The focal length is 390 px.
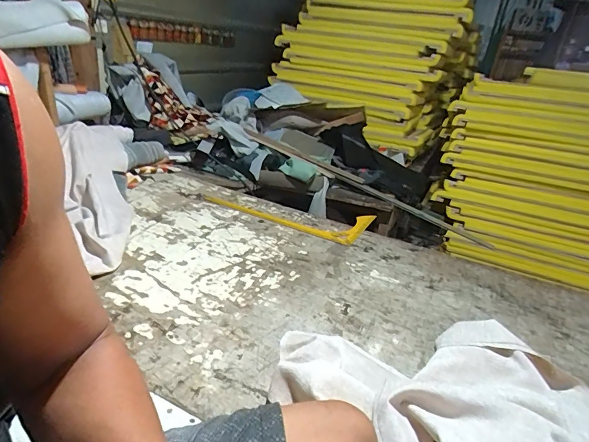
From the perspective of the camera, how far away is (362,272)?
1.047 m

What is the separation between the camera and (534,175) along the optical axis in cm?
204.4

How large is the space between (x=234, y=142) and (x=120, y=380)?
1.680 metres

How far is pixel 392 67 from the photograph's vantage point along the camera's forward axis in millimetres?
2347

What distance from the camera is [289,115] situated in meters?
2.127

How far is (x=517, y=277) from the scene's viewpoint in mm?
1070

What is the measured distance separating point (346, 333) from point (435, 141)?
220.6 centimetres

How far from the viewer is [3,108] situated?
0.216 metres

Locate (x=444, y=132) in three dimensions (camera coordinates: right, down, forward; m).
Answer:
(0.972, -0.571, 2.525)

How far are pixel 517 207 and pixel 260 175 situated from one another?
1.356m

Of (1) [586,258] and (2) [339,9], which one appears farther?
(2) [339,9]

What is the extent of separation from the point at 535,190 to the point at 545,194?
5.0cm

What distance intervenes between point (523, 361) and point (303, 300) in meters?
0.441

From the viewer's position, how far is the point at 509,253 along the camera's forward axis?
6.907 feet

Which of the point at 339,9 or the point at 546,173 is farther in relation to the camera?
the point at 339,9

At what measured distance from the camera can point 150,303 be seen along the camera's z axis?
2.749 ft

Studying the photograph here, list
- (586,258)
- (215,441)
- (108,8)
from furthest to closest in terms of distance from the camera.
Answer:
(586,258)
(108,8)
(215,441)

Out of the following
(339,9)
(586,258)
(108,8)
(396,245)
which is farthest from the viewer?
(339,9)

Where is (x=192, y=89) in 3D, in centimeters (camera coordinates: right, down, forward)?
(-62.2, -80.7, 239.3)

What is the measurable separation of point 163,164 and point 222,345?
1.010 m

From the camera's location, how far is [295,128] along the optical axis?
216.0cm

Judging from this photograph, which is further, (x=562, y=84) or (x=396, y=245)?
(x=562, y=84)

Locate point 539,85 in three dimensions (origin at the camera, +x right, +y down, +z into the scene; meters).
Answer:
(1.189, -0.656, 1.894)
